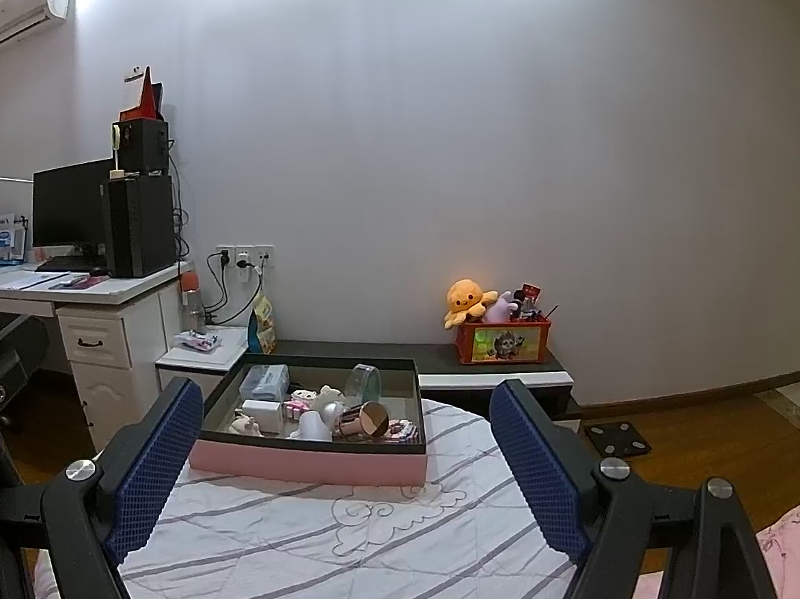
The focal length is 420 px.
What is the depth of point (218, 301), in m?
1.671
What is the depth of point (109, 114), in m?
1.582
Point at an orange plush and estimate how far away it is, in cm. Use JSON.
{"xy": [467, 300], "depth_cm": 141.2}
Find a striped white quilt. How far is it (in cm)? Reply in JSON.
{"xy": [258, 583], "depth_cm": 28.0}
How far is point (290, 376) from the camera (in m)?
0.642
